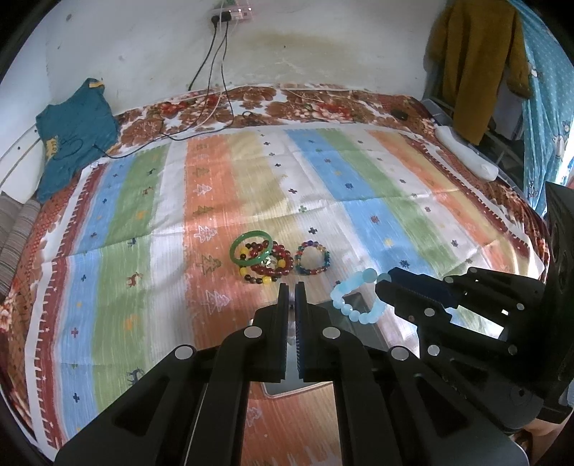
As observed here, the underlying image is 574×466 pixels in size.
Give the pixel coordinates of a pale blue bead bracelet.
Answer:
[353,295]

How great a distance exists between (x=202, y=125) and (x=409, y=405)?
84.0 centimetres

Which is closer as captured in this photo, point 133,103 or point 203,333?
point 203,333

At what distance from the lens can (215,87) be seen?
0.792m

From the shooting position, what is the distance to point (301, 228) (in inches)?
15.91

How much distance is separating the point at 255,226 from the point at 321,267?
0.463ft

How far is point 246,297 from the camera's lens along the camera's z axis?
30.9cm

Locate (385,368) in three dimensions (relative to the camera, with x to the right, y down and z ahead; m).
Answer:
(0.034, 0.047, 0.064)

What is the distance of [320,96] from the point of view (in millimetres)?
855

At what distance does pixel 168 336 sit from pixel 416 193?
2.101 ft

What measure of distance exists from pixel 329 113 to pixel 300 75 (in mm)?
284

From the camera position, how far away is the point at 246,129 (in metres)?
0.660

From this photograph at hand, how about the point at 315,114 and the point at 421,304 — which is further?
the point at 315,114

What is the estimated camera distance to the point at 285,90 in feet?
2.738

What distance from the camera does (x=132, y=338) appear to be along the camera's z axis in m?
0.230

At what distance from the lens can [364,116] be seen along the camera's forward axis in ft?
2.775

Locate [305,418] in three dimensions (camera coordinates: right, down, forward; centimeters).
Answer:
(1.7, 21.6, 19.4)

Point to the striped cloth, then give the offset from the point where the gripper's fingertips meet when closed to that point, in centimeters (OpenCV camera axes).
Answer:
[358, 186], offset (16.5, -15.5, 37.8)

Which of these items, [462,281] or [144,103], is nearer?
[462,281]
